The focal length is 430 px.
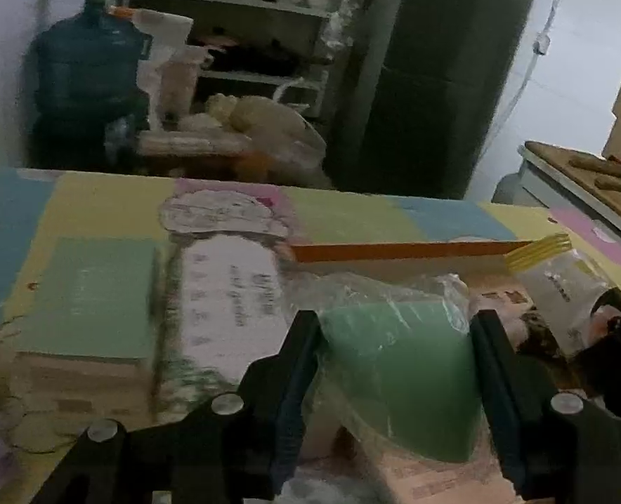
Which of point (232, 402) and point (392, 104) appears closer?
point (232, 402)

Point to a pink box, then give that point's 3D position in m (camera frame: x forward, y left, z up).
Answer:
[439,484], at (0.202, -0.063, -0.128)

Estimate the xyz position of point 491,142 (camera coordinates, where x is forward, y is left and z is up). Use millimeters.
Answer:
(2072, -943, 577)

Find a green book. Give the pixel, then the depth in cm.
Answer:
[88, 309], 18.4 cm

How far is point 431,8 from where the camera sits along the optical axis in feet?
5.242

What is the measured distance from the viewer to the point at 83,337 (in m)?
0.170

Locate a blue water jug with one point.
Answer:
[84, 71]

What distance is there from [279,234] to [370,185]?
174.6cm

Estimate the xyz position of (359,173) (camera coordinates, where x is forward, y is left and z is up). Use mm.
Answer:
(2021, -229, 375)

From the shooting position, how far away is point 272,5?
5.358 feet

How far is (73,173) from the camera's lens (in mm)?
409

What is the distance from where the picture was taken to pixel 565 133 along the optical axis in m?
1.599

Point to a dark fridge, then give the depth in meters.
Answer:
(439,56), 1.746 meters

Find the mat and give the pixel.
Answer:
[374, 211]

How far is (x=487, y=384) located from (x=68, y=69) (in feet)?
3.184

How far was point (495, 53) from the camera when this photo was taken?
1788mm

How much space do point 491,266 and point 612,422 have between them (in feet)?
1.131

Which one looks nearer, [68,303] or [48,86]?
[68,303]

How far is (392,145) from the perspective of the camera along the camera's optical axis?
197.4 cm

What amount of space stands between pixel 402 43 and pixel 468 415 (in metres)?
1.878

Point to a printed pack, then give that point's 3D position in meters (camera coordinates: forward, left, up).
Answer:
(234, 302), at (0.220, 0.040, -0.026)

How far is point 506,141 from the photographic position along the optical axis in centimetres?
196.4

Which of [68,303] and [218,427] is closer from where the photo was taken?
[218,427]
